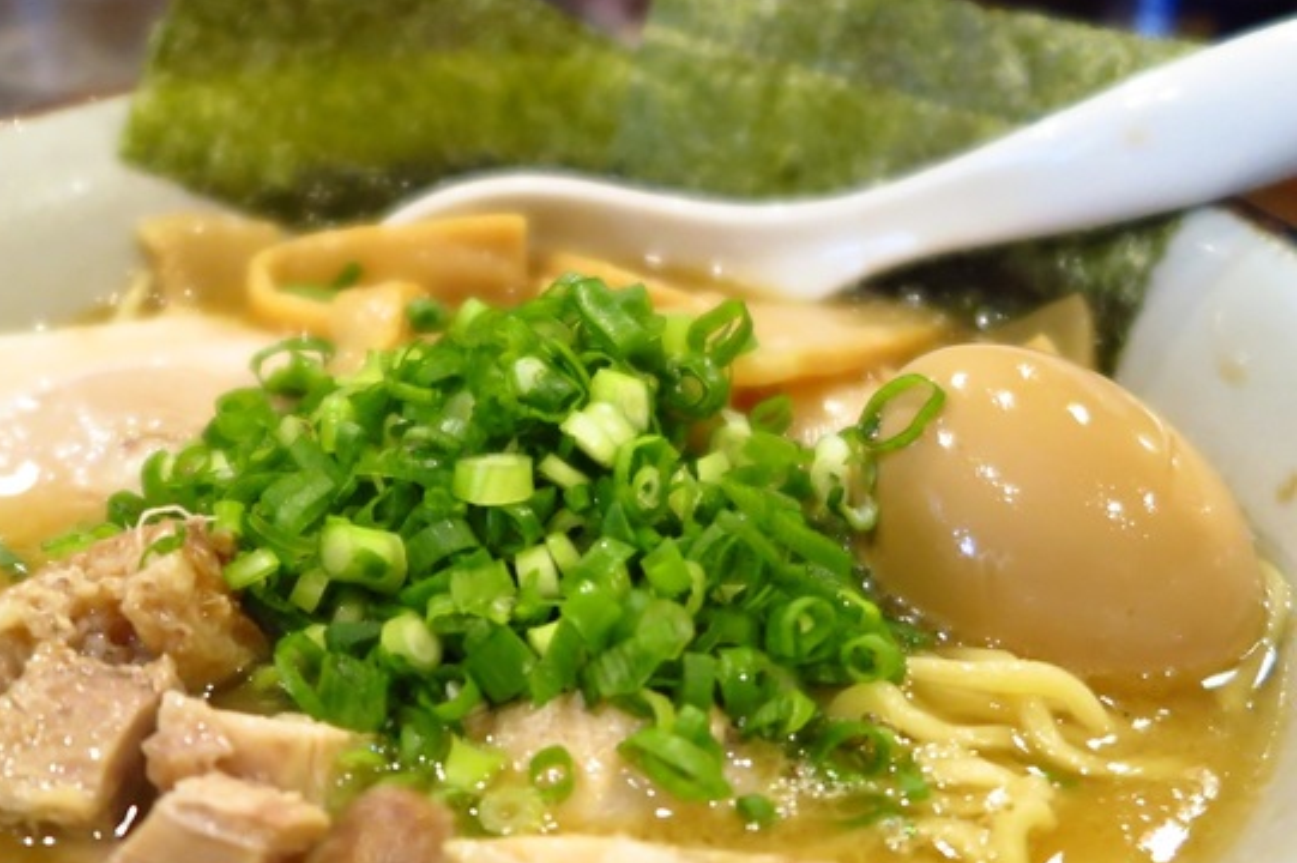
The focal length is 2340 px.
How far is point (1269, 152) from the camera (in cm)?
31.2
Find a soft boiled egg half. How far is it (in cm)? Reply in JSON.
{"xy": [1063, 521], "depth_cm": 27.3}
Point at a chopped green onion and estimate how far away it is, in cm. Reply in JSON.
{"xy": [552, 542], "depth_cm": 26.5}
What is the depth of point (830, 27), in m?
0.359
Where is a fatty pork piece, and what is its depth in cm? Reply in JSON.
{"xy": [25, 427], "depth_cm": 31.8}
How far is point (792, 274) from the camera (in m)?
0.350
